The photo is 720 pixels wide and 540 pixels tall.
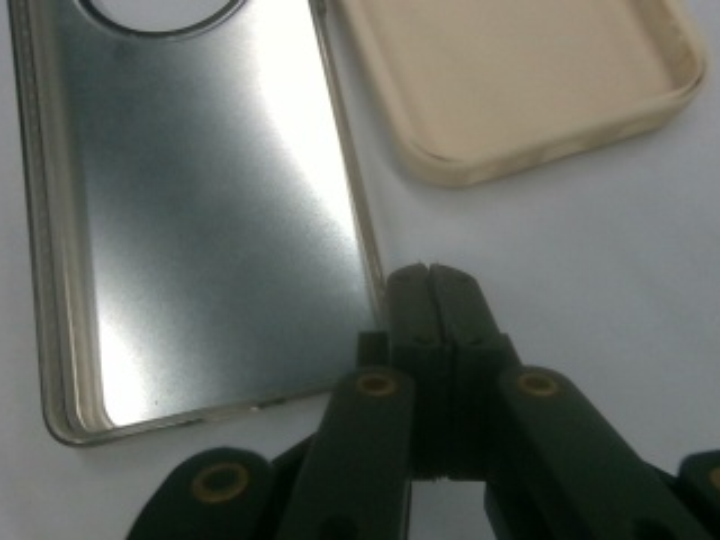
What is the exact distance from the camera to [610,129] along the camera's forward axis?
120mm

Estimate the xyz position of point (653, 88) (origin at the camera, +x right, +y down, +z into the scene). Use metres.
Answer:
(0.077, -0.048, 0.124)

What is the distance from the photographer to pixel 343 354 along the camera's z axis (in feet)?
0.365

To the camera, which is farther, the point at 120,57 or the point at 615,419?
the point at 120,57

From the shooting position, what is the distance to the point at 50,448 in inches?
4.60

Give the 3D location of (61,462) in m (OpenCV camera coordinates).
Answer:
(-0.069, 0.045, 0.116)

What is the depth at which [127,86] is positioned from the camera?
13.5cm

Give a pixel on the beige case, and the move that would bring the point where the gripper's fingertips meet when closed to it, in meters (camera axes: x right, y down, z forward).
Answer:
(525,79), offset (0.030, -0.059, 0.015)

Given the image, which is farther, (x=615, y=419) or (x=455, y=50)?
(x=455, y=50)

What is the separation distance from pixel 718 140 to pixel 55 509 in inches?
7.30

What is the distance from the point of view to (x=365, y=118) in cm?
12.9

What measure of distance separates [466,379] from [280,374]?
5.6 cm

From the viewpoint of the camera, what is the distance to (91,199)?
0.423 feet

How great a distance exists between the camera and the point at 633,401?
0.360 feet

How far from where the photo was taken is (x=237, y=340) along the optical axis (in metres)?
0.119

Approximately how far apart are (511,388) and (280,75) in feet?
0.343

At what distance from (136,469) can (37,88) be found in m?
0.105
